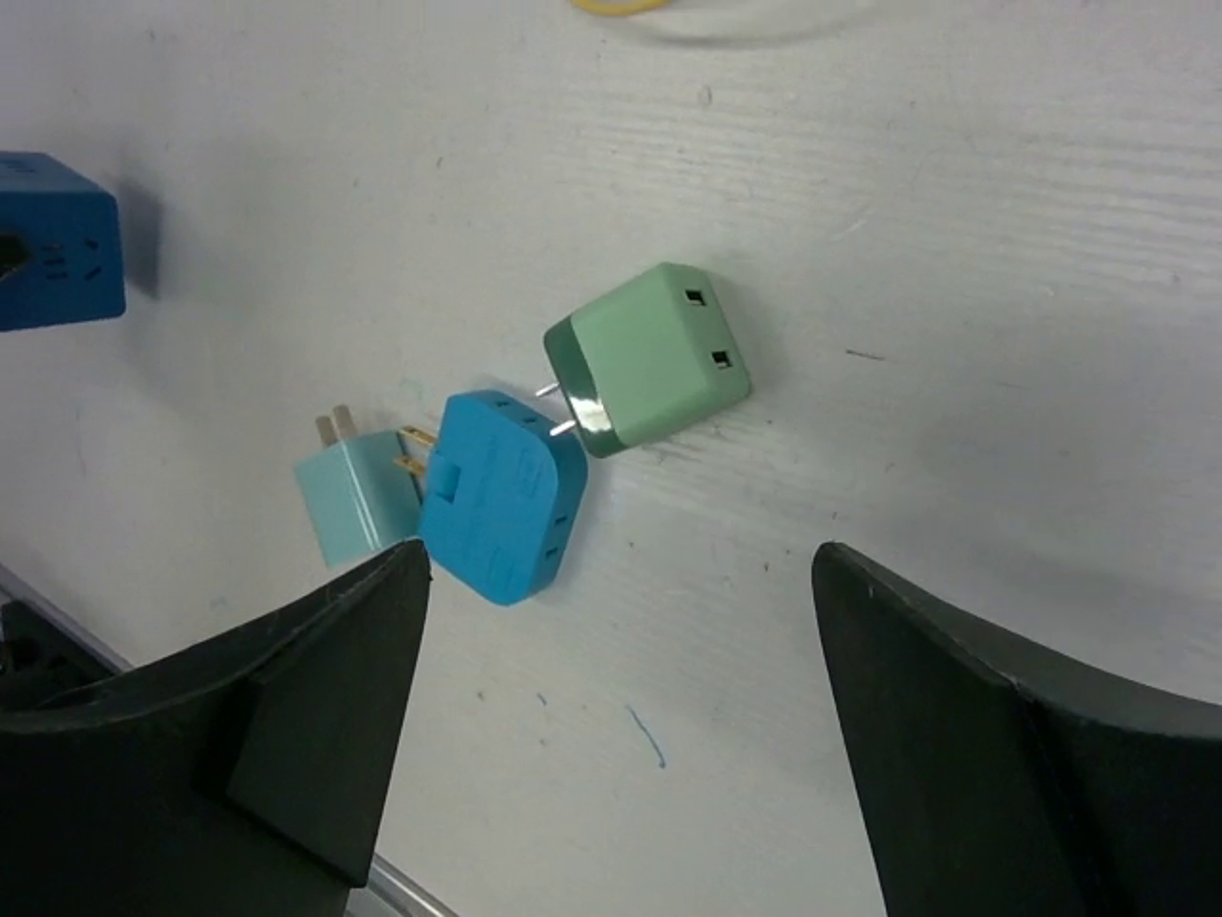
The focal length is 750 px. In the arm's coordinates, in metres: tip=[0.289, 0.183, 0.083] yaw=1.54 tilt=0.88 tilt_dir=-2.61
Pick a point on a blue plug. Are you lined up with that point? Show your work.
Blue plug: pixel (506, 482)
Where the gripper would land if it went straight down: (771, 495)
Gap right in the picture ≈ -0.083 m
Gap up in the picture ≈ -0.002 m
Picture right, in the arm's axes = (cos(yaw), sin(yaw)) = (cos(1.54), sin(1.54)) = (0.031, 1.000)
Picture up, in the arm's axes = (-sin(yaw), cos(yaw)) = (-1.000, 0.031)
Move = gap right × picture right + gap up × picture up = -0.083 × (0.031, 1.000) + (-0.002) × (-1.000, 0.031) = (-0.001, -0.083) m
Target = tip + move = (0.289, 0.183) + (-0.001, -0.083) = (0.288, 0.100) m
Distance to move = √((-0.001)² + (-0.083)²) = 0.083 m
Lined up (within 0.02 m)? 0.083 ≥ 0.02, so no
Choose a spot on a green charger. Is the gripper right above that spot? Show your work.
Green charger: pixel (646, 362)
Where the gripper would land if it went straight down: (771, 495)
Gap right in the picture ≈ -0.025 m
Gap up in the picture ≈ 0.038 m
Picture right, in the arm's axes = (cos(yaw), sin(yaw)) = (cos(1.54), sin(1.54)) = (0.031, 1.000)
Picture up, in the arm's axes = (-sin(yaw), cos(yaw)) = (-1.000, 0.031)
Move = gap right × picture right + gap up × picture up = -0.025 × (0.031, 1.000) + 0.038 × (-1.000, 0.031) = (-0.039, -0.024) m
Target = tip + move = (0.289, 0.183) + (-0.039, -0.024) = (0.250, 0.159) m
Distance to move = √((-0.039)² + (-0.024)²) = 0.046 m
Lined up (within 0.02 m)? 0.046 ≥ 0.02, so no
